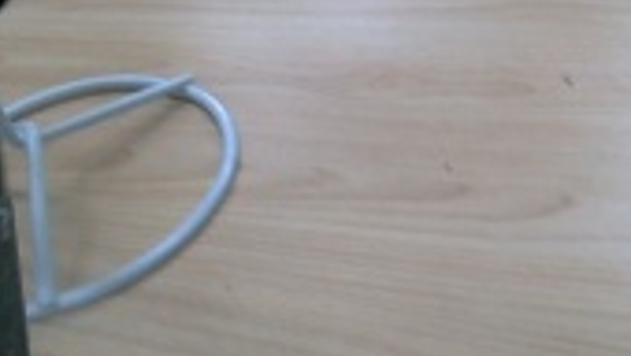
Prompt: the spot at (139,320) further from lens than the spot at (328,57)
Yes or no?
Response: no

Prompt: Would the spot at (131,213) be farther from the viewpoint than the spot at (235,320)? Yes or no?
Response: yes

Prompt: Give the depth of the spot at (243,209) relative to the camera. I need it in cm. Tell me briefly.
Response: 28.1 centimetres or so.

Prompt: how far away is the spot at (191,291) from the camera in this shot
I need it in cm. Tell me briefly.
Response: About 25.6 centimetres from the camera.

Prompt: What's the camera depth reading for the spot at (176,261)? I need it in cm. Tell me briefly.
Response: That's 26.7 centimetres.

